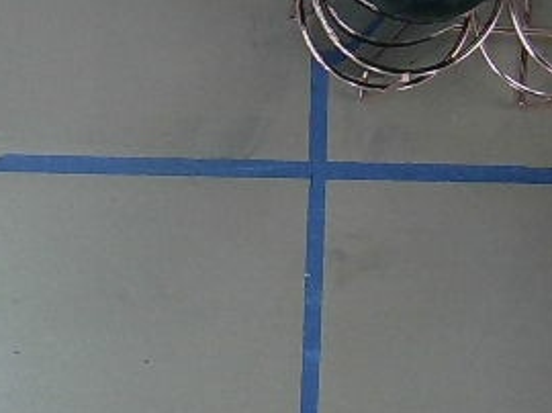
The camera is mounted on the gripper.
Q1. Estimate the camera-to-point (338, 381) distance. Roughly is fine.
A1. 53cm

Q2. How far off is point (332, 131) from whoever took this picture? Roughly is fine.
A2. 53cm

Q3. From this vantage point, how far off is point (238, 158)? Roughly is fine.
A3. 53cm

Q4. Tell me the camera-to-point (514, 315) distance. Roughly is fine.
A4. 54cm

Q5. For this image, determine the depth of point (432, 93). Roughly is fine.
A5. 53cm

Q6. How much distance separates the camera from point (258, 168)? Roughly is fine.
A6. 53cm

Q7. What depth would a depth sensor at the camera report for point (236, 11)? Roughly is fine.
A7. 53cm

